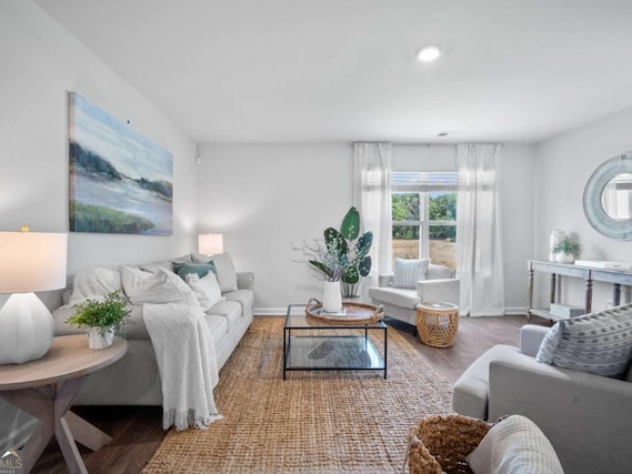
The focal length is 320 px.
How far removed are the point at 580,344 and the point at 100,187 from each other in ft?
10.2

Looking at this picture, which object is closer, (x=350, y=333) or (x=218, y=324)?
(x=218, y=324)

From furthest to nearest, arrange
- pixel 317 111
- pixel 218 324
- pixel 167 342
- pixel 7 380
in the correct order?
pixel 317 111 > pixel 218 324 > pixel 167 342 > pixel 7 380

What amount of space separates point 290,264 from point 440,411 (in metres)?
2.94

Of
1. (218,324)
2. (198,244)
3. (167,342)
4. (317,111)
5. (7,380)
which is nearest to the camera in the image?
(7,380)

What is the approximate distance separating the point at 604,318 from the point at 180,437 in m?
2.22

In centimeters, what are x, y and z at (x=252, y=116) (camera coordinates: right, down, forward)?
(-73, -139, 360)

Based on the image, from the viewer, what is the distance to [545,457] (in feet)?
3.01

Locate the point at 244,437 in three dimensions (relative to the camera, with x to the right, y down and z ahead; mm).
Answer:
(-422, 1184, 1851)

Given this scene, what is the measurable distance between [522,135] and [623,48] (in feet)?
7.08

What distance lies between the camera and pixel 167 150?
11.7 feet

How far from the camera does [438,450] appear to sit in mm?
1248

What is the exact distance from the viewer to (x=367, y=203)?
471 cm

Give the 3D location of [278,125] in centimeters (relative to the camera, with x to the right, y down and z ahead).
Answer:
(-48, -139, 394)

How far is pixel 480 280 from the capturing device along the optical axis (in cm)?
472

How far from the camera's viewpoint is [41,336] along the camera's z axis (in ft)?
4.59

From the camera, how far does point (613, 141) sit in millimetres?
3640

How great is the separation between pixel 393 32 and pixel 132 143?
93.3 inches

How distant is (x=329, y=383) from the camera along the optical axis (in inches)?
99.5

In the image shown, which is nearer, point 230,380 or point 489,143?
point 230,380

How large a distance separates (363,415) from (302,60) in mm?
2623

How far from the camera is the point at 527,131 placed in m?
4.24

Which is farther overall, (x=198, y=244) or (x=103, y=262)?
(x=198, y=244)
